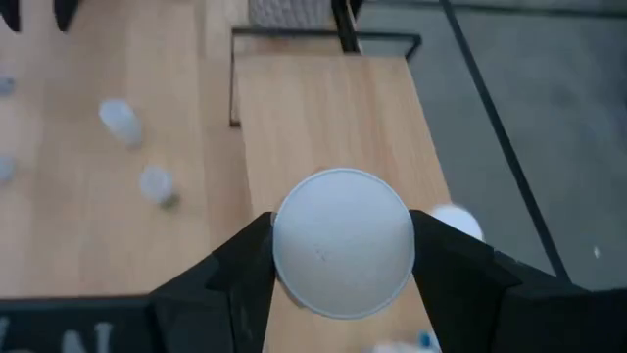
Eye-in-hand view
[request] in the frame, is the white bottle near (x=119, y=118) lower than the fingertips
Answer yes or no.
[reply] No.
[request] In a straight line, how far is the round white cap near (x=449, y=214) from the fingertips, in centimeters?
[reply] Approximately 15.0 centimeters.
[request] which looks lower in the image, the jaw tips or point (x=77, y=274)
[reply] Point (x=77, y=274).
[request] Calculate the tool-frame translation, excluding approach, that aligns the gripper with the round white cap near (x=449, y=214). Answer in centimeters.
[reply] Right: 8.8 centimeters / down: 4.9 centimeters.
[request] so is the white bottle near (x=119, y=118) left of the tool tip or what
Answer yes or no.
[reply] Yes
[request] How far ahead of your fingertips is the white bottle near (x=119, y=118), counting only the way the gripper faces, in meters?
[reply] 0.260 meters.
